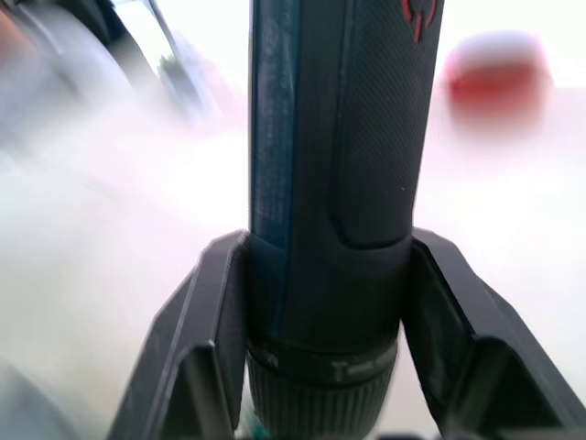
Prompt: What's the z-distance of the spot at [442, 419] from the camera?
Response: 0.066 m.

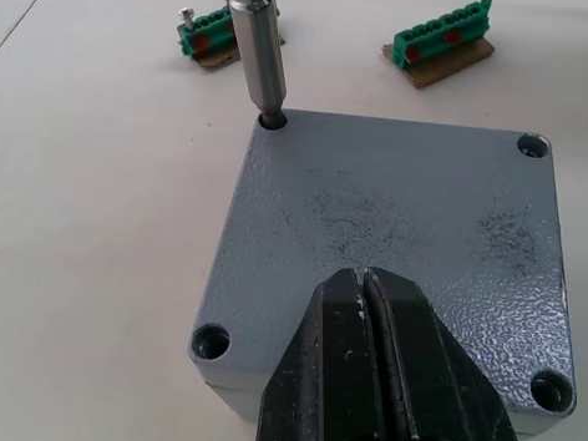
Prompt: What's the z-distance of the lid at [401, 236] from the camera?
Response: 0.108 m.

